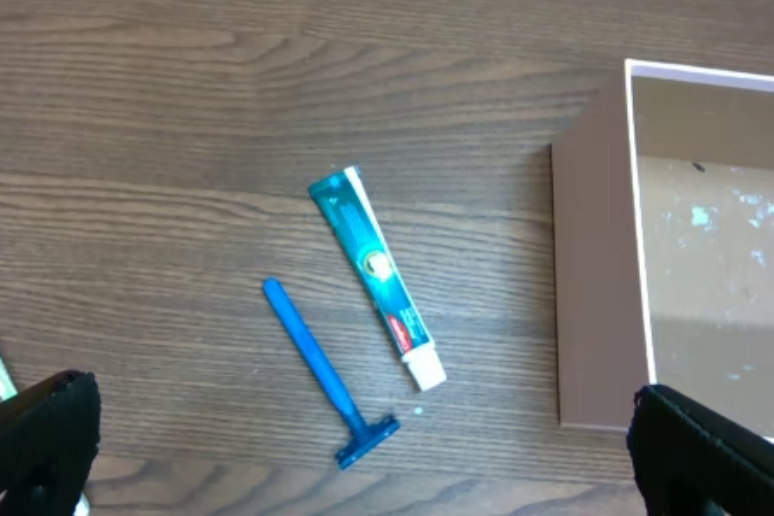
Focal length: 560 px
(1) Before approaching the blue Gillette razor handle located at x=369, y=435, how far must I move horizontally and vertically to be lined up, in mm?
Solution: 5 to the right, 176 down
(2) What distance separates the blue Gillette razor handle located at x=369, y=435 from the camera, in mm? Digits only.
Solution: 308
